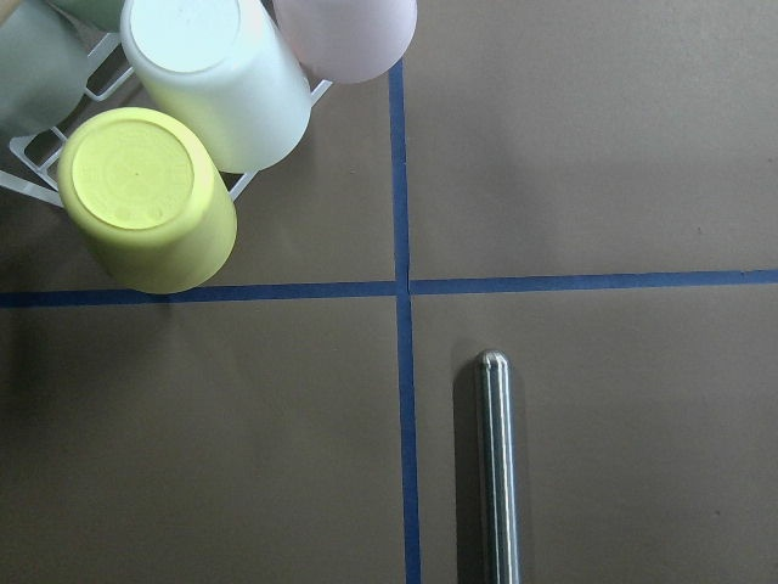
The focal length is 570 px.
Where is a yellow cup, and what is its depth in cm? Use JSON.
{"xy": [144, 194], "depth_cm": 21.9}
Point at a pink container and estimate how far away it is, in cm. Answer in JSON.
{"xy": [349, 41], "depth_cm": 27.1}
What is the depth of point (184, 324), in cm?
37.0
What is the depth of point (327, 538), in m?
0.367
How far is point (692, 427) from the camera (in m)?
0.381
